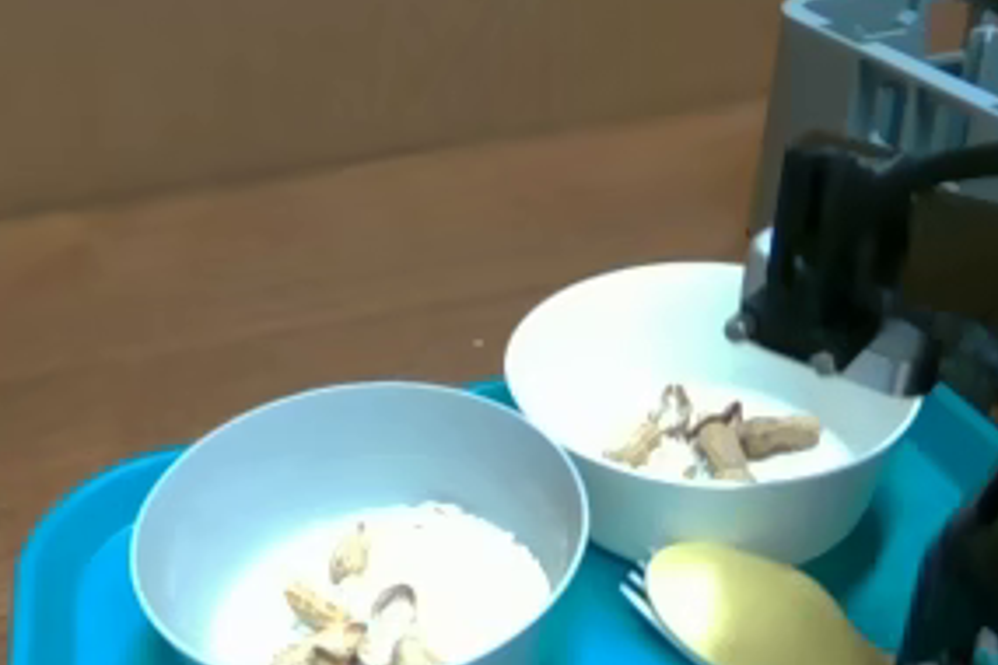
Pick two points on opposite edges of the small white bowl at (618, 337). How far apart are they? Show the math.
Physical size ≈ 11.6 cm
Edges: (537, 308), (843, 536)
Size in pixels = √((843 − 537)² + (536 − 308)²) = 382 px
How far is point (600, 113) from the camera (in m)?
0.637
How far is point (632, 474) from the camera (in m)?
0.304
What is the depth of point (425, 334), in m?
0.469
